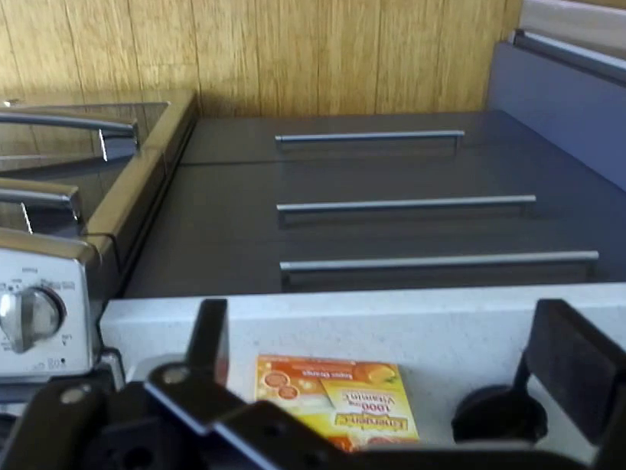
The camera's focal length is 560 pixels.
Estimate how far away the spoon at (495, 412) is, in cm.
54.1
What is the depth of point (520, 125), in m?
1.12
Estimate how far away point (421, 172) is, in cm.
89.9
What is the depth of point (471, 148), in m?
0.99
